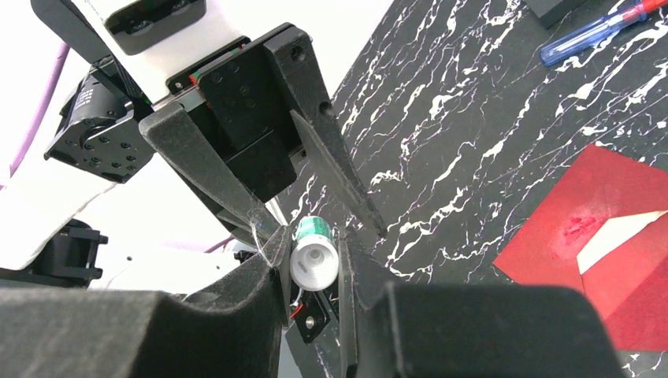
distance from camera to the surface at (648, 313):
0.288 m
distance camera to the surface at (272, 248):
0.112 m
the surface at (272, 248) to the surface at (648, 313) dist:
0.348 m
